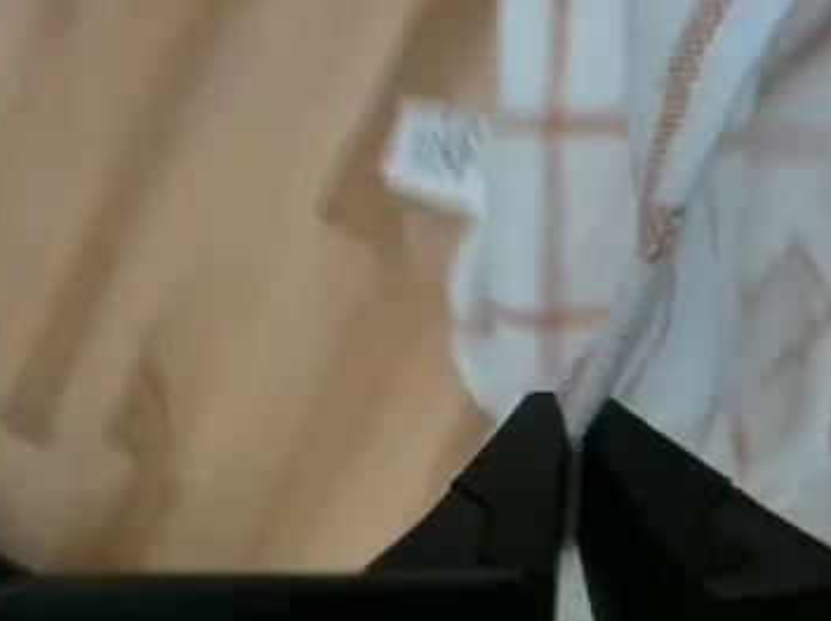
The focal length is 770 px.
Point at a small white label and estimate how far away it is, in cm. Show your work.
Position in the image: (431, 165)
Edge pixels: (429, 202), (453, 106)
Span in the image = √((453 − 429)² + (202 − 106)²) = 99 px
Actual span ≈ 4.1 cm
Depth = focal length × actual span / span in the image = 770 × 4.1 / 99 = 31.9 cm
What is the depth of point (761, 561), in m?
0.06
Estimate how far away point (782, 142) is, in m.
0.29
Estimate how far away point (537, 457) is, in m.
0.08
